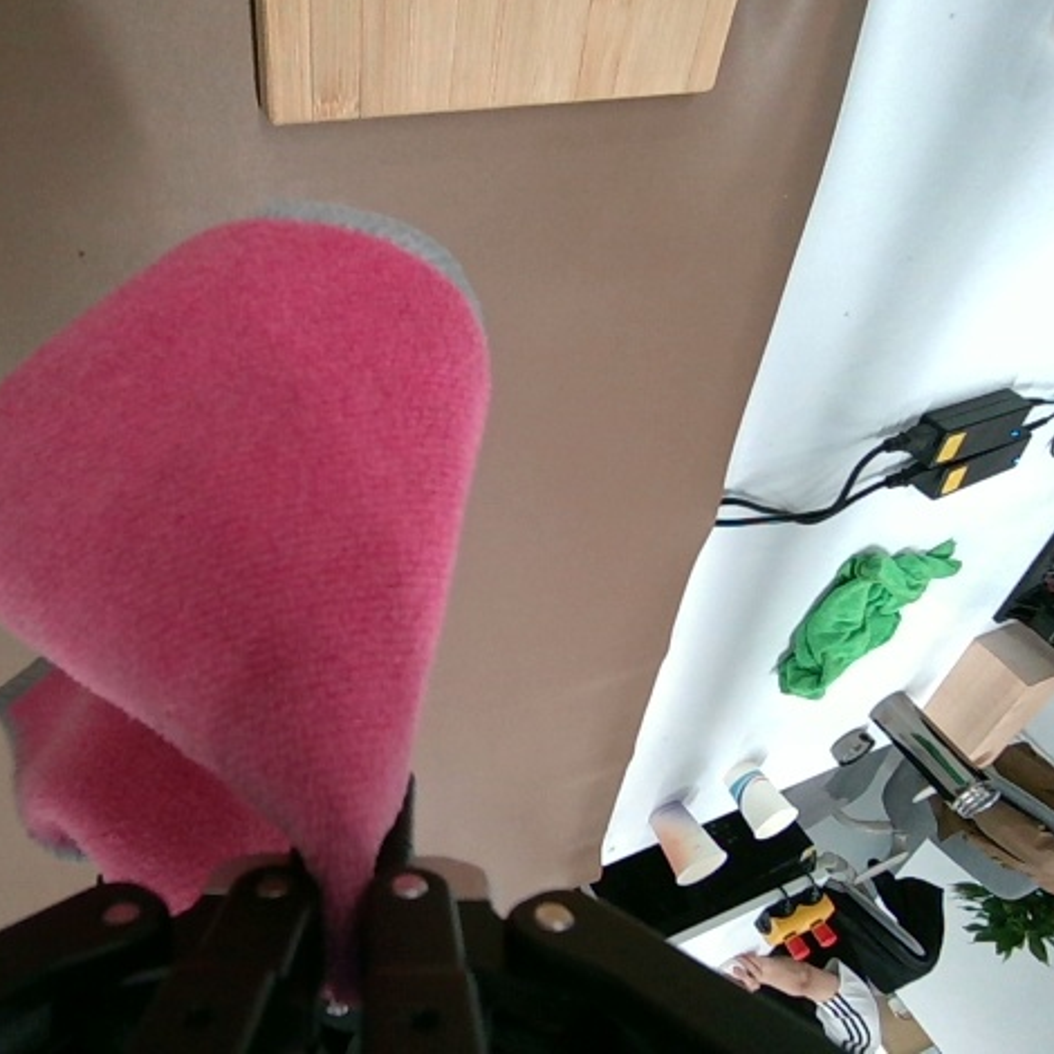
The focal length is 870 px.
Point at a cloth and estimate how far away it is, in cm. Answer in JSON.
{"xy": [851, 622], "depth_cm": 94.0}
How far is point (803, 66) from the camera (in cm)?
48.1
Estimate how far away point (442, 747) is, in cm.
80.2
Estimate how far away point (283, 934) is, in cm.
11.0
